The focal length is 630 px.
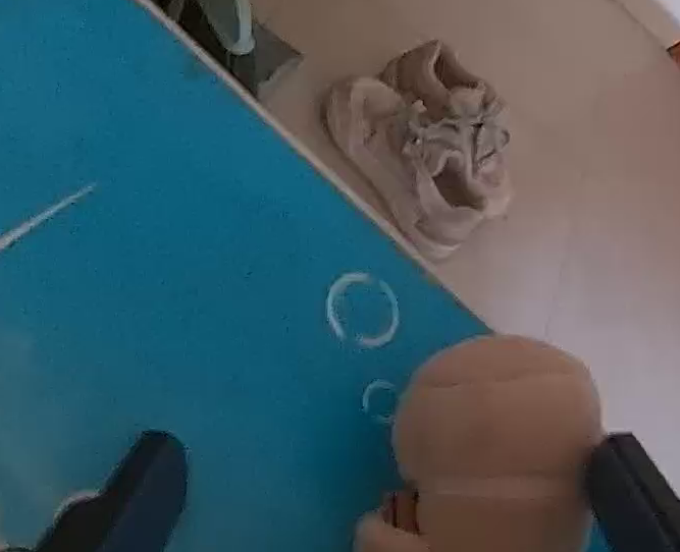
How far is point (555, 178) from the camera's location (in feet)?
3.094

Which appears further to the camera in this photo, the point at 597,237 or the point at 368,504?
the point at 597,237

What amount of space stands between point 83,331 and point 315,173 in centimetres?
6.5

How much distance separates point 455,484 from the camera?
107mm

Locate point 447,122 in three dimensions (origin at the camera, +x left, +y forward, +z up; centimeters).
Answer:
(-13.1, 75.1, 18.9)

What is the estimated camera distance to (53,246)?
0.116 meters

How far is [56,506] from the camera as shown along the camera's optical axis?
0.101 metres

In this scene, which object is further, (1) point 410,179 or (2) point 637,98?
(2) point 637,98

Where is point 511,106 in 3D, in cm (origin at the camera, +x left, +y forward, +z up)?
(-26.9, 94.3, 27.0)

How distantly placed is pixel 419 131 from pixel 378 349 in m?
0.643

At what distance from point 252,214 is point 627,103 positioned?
45.95 inches

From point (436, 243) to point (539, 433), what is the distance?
0.691 metres

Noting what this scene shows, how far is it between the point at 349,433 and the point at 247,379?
0.025 meters

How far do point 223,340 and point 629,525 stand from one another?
0.275ft

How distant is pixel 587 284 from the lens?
91.4 centimetres

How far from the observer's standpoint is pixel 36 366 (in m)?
0.108

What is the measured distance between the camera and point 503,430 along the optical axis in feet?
0.343

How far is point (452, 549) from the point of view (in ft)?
0.345

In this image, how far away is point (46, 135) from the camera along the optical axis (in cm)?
12.1

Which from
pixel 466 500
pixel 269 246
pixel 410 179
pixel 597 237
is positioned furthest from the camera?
pixel 597 237

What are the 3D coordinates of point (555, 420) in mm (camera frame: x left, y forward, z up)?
(-38, 104, -26)

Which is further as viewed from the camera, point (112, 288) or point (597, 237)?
point (597, 237)

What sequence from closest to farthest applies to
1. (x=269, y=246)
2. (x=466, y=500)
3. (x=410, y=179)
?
(x=466, y=500)
(x=269, y=246)
(x=410, y=179)
